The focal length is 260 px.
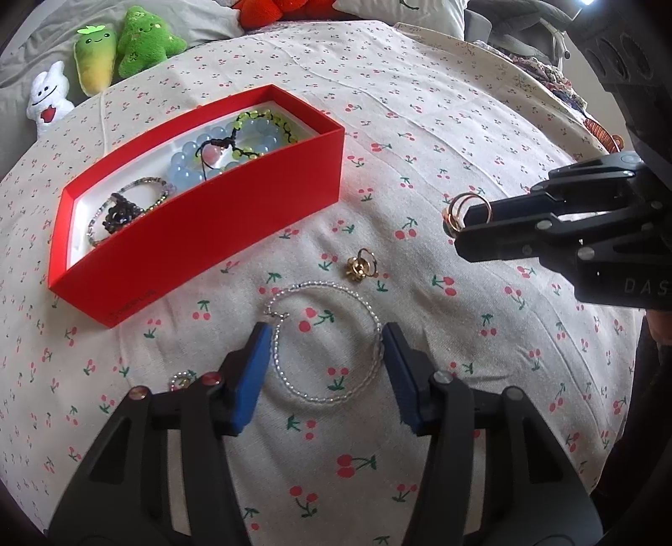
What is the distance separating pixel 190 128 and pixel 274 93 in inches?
2.63

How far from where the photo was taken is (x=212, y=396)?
0.07 metres

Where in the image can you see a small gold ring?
(359, 266)

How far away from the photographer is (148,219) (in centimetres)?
9.2

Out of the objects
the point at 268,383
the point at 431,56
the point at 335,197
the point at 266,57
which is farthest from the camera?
the point at 431,56

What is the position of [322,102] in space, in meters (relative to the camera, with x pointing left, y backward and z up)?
(0.003, -0.233, 0.170)

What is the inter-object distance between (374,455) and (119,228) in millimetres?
164

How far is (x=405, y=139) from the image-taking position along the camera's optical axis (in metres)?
0.20

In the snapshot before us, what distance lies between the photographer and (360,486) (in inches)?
3.20

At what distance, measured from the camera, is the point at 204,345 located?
0.384 feet

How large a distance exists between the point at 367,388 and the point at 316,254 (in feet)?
0.25

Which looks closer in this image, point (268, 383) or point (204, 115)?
point (268, 383)

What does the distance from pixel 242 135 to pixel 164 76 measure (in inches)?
11.13

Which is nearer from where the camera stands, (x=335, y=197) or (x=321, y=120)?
(x=321, y=120)

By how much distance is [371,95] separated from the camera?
246 millimetres

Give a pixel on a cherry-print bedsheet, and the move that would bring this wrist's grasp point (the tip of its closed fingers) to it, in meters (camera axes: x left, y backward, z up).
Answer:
[420,126], offset (-0.096, -0.088, 0.172)

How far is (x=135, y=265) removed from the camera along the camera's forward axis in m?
0.10

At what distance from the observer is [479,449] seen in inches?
3.25

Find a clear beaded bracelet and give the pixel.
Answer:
[326, 342]

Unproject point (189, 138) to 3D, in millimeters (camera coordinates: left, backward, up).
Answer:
(94, -147, 88)
